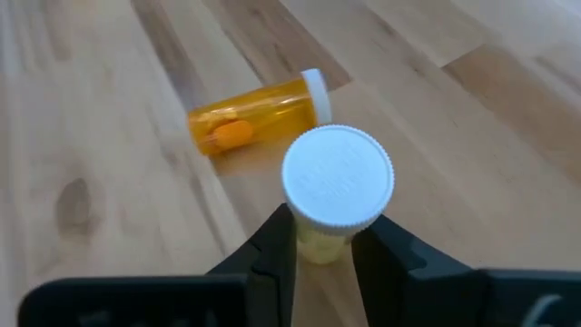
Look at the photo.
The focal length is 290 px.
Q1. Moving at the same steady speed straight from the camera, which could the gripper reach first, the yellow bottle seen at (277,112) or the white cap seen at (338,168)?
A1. the white cap

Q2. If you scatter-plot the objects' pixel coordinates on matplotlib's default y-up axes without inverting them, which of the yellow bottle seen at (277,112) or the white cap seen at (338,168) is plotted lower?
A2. the yellow bottle

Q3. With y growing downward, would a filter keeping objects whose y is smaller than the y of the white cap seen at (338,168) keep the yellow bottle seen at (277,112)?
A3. yes

